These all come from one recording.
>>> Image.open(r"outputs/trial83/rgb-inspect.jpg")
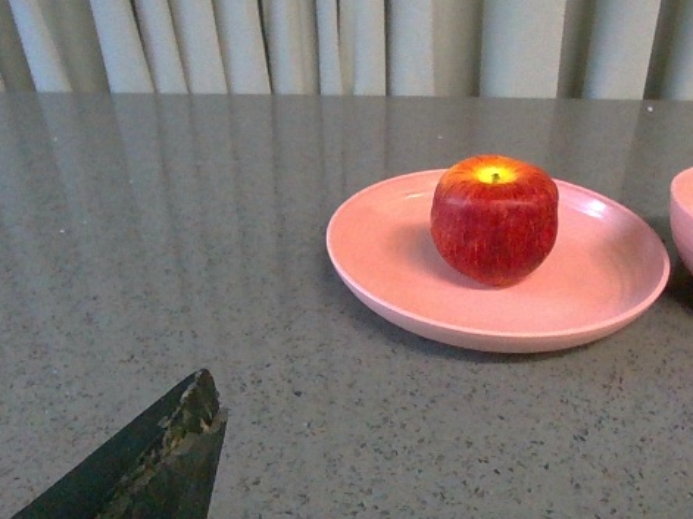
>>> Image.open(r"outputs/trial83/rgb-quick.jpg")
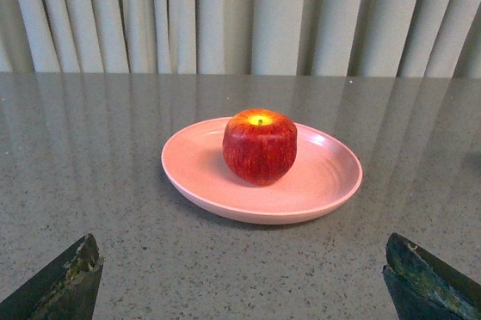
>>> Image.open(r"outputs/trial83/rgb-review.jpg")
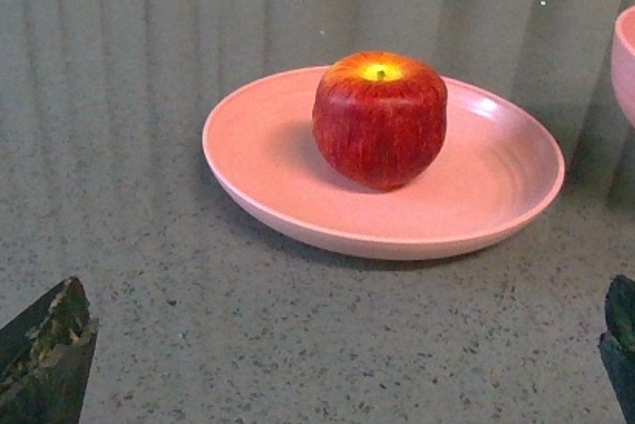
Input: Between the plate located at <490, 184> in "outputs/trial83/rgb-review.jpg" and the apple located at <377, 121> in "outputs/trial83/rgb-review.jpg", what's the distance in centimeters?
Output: About 8.4 centimeters.
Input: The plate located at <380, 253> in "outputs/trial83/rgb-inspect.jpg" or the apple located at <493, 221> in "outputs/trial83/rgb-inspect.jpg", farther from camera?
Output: It's the plate.
